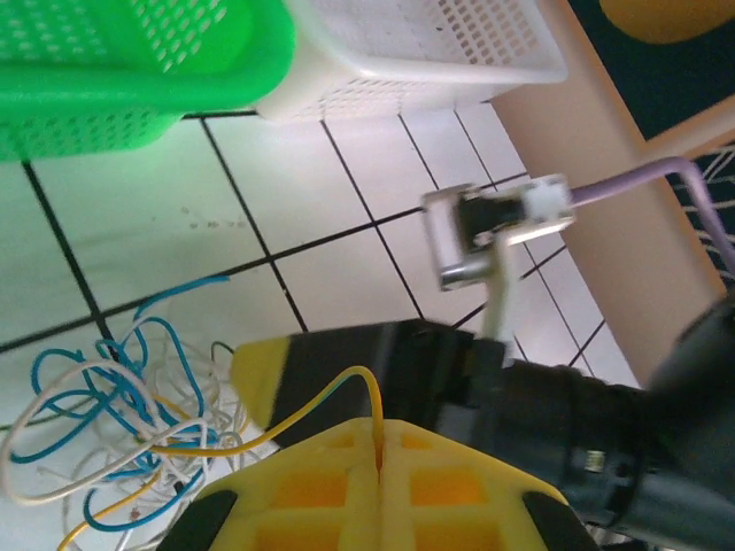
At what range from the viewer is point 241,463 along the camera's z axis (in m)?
0.219

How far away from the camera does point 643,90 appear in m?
0.510

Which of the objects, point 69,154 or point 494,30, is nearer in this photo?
point 69,154

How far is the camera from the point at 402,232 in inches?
14.30

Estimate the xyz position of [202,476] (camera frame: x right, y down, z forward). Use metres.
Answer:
(-0.076, 0.093, 0.211)

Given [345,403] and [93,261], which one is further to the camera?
[93,261]

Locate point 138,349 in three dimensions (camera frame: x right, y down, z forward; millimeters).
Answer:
(-107, 34, 213)

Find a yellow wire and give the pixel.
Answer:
[374,402]

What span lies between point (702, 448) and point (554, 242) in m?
0.423

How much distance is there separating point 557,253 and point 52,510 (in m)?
0.504

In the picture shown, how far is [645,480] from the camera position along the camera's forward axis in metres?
0.150

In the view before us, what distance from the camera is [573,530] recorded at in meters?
0.056

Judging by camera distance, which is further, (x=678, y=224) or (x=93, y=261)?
(x=678, y=224)

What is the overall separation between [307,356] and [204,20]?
0.188m

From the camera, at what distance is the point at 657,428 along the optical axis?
5.89 inches

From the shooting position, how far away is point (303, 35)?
0.699 feet

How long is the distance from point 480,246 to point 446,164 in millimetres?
281

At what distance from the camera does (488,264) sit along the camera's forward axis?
178 millimetres
